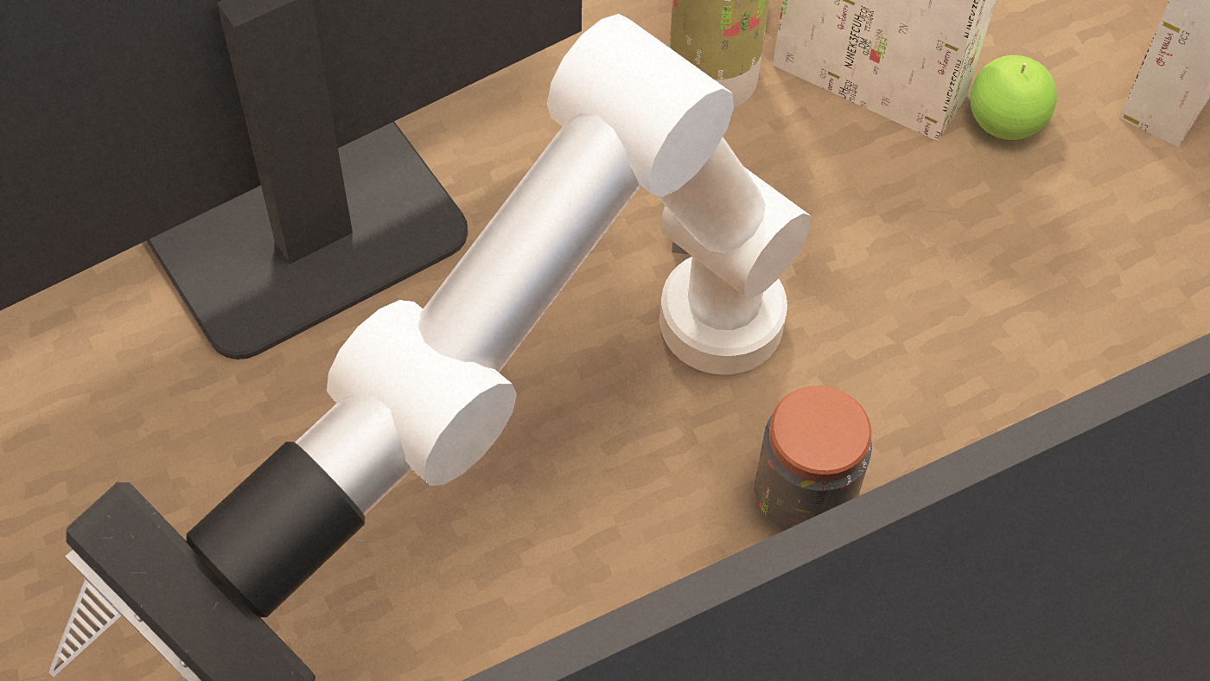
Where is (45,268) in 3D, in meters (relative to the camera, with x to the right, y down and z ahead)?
(-0.393, -0.051, 1.246)

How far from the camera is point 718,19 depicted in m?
1.369

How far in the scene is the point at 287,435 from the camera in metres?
1.296

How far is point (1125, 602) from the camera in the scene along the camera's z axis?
4.169 ft

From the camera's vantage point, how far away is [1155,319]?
53.73 inches

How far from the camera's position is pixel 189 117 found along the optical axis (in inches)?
47.78

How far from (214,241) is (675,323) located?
365 millimetres

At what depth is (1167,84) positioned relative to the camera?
140.9cm

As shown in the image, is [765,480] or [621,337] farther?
[621,337]

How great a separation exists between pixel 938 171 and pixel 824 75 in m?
0.124

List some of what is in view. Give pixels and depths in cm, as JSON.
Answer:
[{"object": "monitor", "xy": [231, 123], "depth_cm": 124.3}]

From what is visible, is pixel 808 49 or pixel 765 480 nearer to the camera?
pixel 765 480

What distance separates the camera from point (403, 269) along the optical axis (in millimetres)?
1363

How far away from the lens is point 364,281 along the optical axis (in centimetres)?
135.6

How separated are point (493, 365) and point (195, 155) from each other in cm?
38.0

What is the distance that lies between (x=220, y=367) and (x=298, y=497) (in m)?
0.409

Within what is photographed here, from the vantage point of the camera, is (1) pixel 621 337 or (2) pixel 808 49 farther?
(2) pixel 808 49

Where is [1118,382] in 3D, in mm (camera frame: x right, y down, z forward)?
(269, 22, 928)
